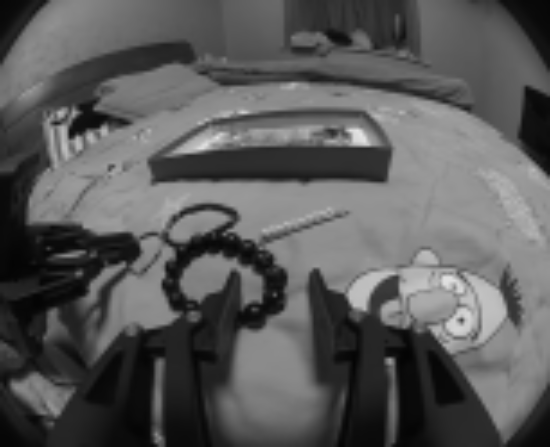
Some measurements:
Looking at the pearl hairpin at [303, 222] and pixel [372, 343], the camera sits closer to pixel [372, 343].
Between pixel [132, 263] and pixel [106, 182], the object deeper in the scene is pixel [106, 182].
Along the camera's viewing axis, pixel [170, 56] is 114 cm out.
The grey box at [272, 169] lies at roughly 21 cm from the camera.
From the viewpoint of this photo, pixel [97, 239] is 14 cm away.
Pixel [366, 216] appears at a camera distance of 15 cm.
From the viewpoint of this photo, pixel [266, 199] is 19 cm away.
